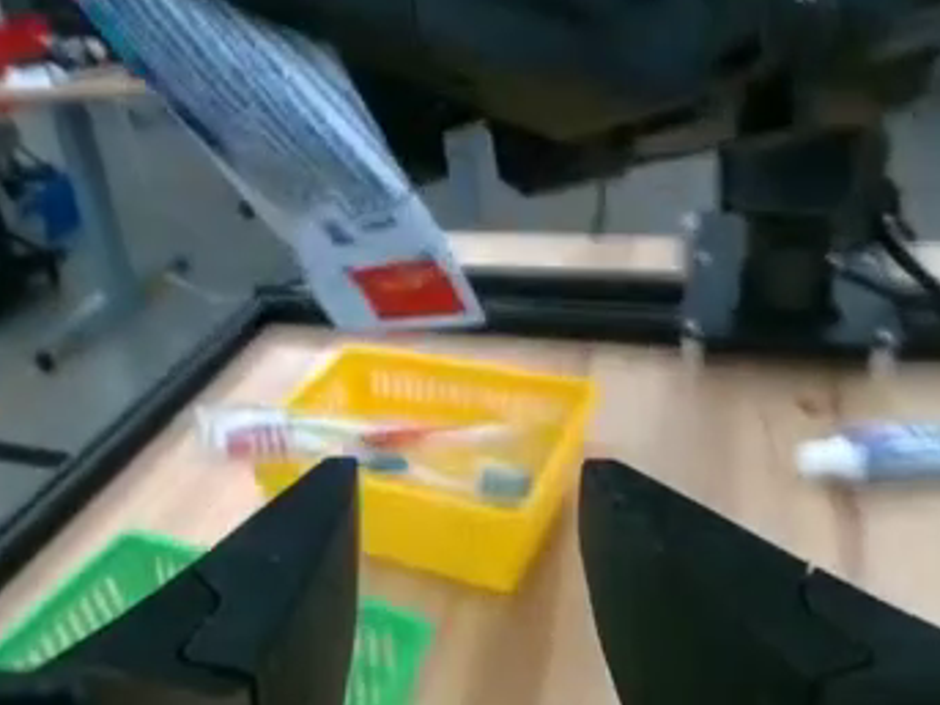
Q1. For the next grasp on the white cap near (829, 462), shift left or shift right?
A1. right

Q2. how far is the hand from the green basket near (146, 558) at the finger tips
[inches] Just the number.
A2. 12.0

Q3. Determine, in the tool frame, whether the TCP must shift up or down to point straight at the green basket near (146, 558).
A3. down

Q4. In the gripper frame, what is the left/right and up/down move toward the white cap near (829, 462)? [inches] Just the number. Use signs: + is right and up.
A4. 8.1, -5.8

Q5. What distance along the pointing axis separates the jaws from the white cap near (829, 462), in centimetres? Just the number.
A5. 29.9

